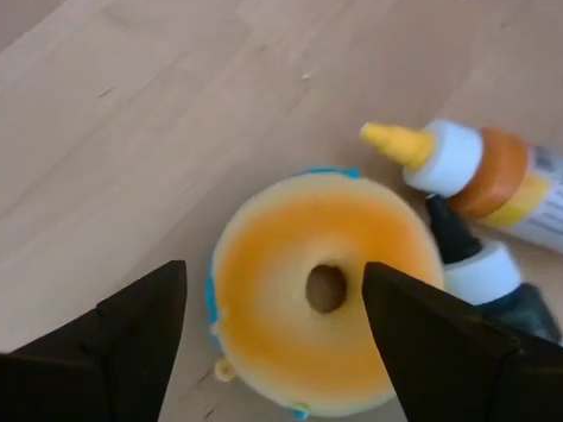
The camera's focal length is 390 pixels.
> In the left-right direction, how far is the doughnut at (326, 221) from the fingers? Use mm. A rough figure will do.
right 20 millimeters
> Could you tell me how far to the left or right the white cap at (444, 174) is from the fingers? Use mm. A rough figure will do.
right 68 millimeters
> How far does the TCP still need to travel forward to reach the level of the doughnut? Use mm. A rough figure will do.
about 27 millimeters
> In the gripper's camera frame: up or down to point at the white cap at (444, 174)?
up
